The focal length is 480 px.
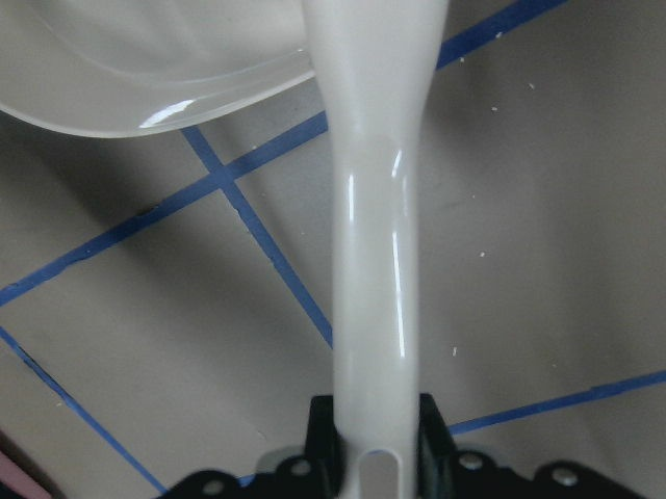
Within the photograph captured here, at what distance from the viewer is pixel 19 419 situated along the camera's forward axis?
427 mm

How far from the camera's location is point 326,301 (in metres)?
0.31

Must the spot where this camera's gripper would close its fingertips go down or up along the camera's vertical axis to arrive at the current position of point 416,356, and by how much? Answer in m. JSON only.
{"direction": "up", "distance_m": 0.030}

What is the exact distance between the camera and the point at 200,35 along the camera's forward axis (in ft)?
0.77

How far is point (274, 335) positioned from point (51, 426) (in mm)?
249

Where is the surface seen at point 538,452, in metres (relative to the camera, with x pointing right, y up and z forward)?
(0.148, -0.146, 0.349)

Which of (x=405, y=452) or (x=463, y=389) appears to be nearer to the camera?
(x=405, y=452)

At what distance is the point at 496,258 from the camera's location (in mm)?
275

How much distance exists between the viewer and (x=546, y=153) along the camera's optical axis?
24.1cm

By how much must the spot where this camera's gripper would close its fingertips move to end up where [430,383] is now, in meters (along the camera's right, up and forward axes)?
(0.053, -0.033, 0.170)

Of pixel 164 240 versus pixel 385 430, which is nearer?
pixel 385 430

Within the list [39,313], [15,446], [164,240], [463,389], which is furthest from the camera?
[15,446]

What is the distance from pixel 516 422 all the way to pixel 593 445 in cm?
5.7

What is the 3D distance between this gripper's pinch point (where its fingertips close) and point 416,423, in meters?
0.03

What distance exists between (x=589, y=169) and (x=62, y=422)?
0.45 m

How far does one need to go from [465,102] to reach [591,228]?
0.320ft

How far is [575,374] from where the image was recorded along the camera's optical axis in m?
0.31

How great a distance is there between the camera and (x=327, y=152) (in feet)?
0.85

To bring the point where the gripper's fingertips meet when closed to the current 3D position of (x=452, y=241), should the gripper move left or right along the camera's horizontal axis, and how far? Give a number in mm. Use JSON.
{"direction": "right", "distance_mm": 54}

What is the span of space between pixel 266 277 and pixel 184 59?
0.13 meters

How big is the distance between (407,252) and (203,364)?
0.27 m

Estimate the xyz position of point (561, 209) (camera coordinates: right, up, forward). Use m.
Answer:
(0.120, 0.022, 0.254)

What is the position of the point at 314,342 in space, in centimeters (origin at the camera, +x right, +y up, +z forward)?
(-1.3, -6.2, 32.8)

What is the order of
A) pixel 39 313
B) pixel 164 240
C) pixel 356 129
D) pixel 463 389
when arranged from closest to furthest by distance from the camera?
pixel 356 129
pixel 164 240
pixel 463 389
pixel 39 313

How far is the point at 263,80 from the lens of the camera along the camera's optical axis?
0.768 feet

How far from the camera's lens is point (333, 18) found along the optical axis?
0.372 feet

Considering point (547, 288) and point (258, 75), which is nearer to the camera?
point (258, 75)
